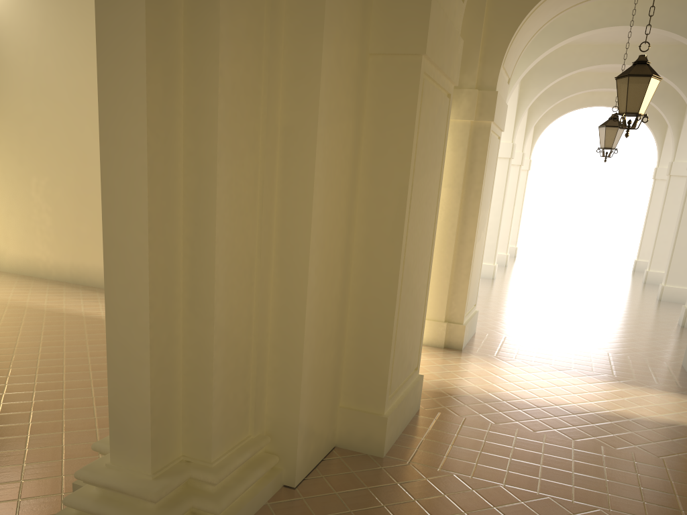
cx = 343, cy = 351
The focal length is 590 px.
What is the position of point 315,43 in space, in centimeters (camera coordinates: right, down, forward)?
(-19, -212, 406)

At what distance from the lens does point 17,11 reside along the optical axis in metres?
11.4

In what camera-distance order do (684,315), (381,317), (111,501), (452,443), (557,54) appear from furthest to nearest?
(557,54)
(684,315)
(452,443)
(381,317)
(111,501)

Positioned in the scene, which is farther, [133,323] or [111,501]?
[111,501]

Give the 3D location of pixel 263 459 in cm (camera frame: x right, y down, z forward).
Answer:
(-66, 89, 483)

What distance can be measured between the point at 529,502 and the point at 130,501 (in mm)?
3258

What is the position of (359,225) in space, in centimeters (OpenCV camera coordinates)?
(14, -113, 528)

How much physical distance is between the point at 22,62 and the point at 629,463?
12.8 m

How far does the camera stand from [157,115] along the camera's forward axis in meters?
3.48

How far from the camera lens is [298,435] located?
486 cm

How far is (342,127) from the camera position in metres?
4.62

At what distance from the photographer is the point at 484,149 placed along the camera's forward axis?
8.97 metres

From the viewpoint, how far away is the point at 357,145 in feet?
16.4

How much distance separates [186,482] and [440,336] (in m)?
6.20

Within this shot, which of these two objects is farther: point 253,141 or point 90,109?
point 90,109

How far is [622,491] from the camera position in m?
5.42

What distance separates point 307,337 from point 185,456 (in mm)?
1296

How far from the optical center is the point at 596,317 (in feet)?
44.2

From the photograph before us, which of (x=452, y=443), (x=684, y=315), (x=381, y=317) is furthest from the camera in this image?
(x=684, y=315)

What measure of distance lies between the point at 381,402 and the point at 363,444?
477 millimetres

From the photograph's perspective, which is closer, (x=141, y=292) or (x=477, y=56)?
(x=141, y=292)

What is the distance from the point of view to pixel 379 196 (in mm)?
5159

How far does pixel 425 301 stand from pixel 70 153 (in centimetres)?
885
